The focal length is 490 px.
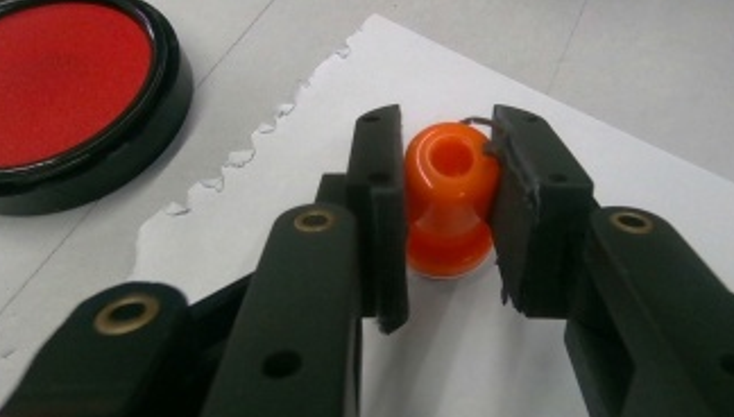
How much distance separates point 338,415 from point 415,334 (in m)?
0.065

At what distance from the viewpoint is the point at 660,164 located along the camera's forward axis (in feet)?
0.404

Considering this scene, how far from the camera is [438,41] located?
14.7cm

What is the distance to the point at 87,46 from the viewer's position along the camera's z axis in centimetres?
13.7

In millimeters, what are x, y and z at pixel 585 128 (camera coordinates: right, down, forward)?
(60, -22, 130)

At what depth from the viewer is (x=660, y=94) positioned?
0.439 feet

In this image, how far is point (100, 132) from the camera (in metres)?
0.122

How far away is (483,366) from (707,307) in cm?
5.7

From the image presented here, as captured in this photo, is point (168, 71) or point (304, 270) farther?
point (168, 71)

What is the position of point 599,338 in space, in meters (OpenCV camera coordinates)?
(0.035, 0.020, 0.071)

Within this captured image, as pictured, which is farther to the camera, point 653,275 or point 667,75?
point 667,75

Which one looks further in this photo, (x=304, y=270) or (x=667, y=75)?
(x=667, y=75)

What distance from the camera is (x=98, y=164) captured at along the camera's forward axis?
121 millimetres

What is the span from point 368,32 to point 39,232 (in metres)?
0.102

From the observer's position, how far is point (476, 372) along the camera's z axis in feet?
0.338

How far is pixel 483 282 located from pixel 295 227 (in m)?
0.056

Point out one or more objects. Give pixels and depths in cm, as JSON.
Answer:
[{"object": "small orange plastic stamp", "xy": [451, 202], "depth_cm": 9.3}]

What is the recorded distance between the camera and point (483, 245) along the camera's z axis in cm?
10.0
